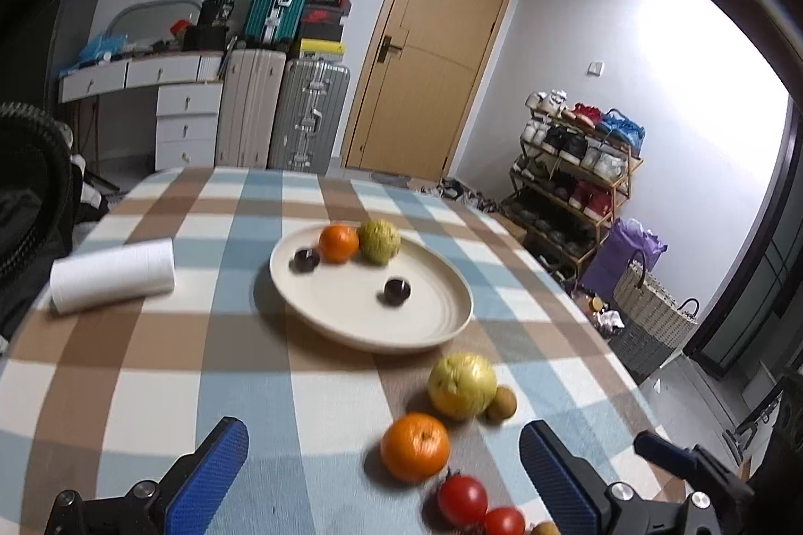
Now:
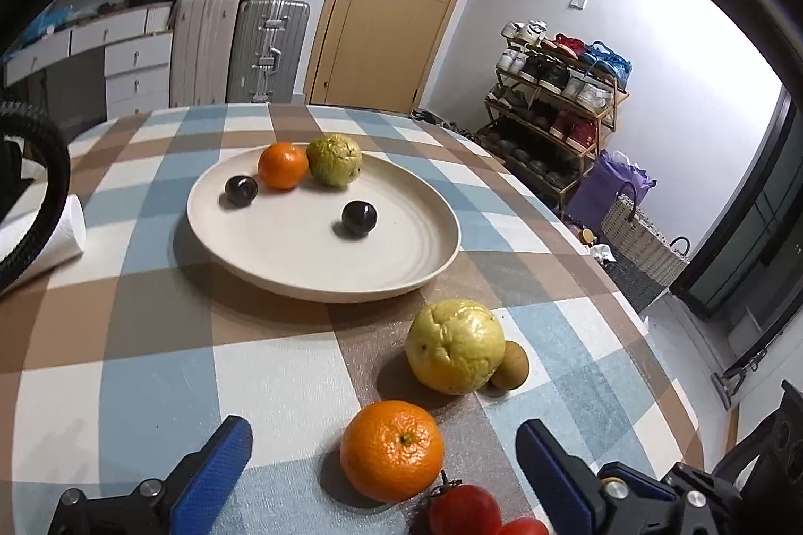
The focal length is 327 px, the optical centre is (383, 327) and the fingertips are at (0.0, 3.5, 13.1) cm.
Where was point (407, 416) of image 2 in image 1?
[427, 421]
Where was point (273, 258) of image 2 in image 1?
[333, 313]
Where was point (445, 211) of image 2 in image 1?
[462, 288]
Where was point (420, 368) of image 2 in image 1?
[436, 398]
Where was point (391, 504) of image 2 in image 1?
[412, 486]
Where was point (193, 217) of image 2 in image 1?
[275, 277]
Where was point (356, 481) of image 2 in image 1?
[390, 464]
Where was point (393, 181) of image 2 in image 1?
[423, 261]
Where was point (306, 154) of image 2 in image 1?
[357, 235]
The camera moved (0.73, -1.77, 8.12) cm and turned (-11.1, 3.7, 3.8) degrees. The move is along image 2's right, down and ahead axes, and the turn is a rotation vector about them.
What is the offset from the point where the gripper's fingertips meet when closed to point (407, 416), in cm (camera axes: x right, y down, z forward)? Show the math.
Same point in image 1: (427, 421)
Lens distortion: small
Corrected for the turn = (427, 421) rotated by (11.1, -3.7, -3.8) degrees = (408, 353)
Disparity in y = 353 - 416 = -63 px
Pixels from centre = 353 - 327 = 26 px
Depth = (focal length · move down - pixels from centre · move ahead) / disparity = (327 · (-1.77) - 26 · 8.12) / (-63) = (-578.79 - 211.12) / (-63) = -789.91 / (-63) = 12.5 cm
Right of the camera = (x - centre x) · depth / focal length = (407 - 383) · 12.5 / 327 = 0.9 cm
Down from the camera = (y - centre y) · depth / focal length = (416 - 327) · 12.5 / 327 = 3.4 cm
Offset = (right, down, depth) - fingertips = (0.9, 3.4, 12.5) - (0.0, 3.5, 13.1) = (0.9, -0.1, -0.6) cm
Is that point where the fingertips would close? yes
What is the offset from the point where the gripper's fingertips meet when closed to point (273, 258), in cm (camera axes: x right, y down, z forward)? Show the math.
Same point in image 1: (333, 313)
Lens distortion: too large to triangulate
Estimated depth ≈ 21.7 cm
Right of the camera ≈ -7.7 cm
Down from the camera ≈ -4.9 cm
Offset = (right, down, depth) - fingertips = (-7.7, -4.9, 21.7) - (0.0, 3.5, 13.1) = (-7.7, -8.4, 8.6) cm
Is that point where the fingertips would close? no
